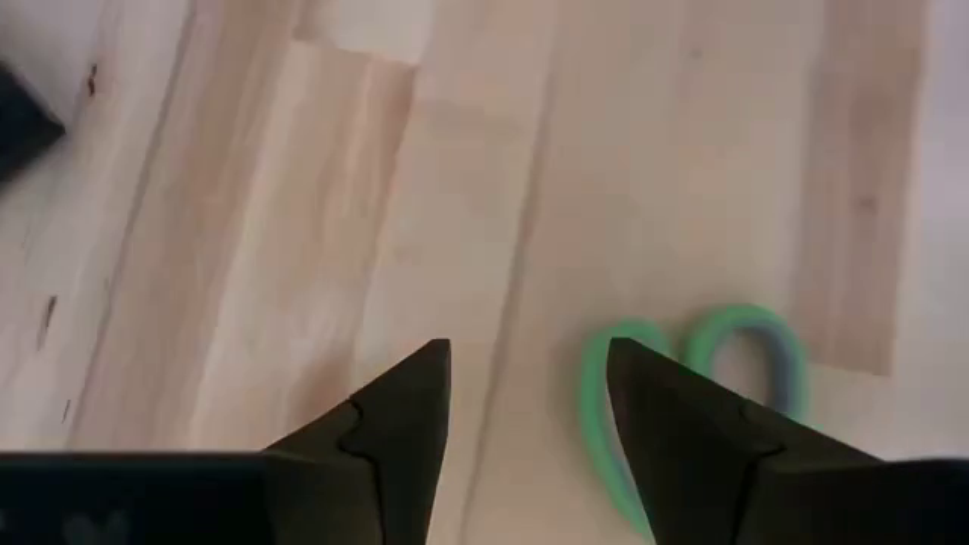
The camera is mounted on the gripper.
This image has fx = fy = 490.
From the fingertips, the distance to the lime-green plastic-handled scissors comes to 90 mm.
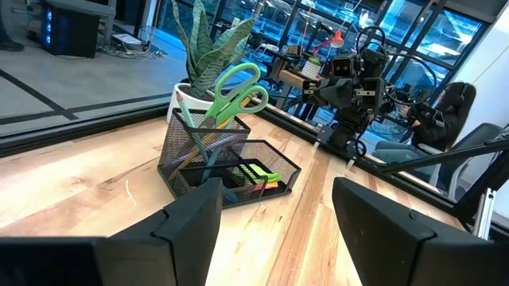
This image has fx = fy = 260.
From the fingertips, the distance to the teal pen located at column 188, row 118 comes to 273 mm.
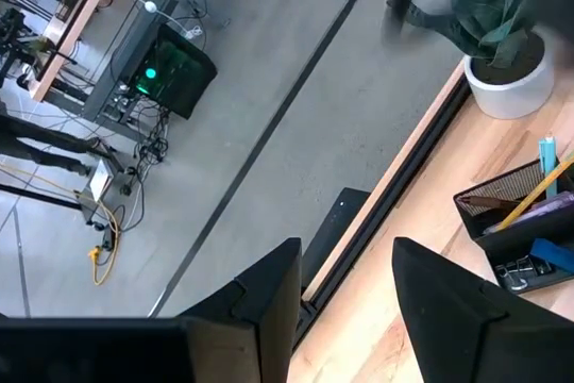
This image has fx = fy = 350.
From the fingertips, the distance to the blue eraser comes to 365 mm.
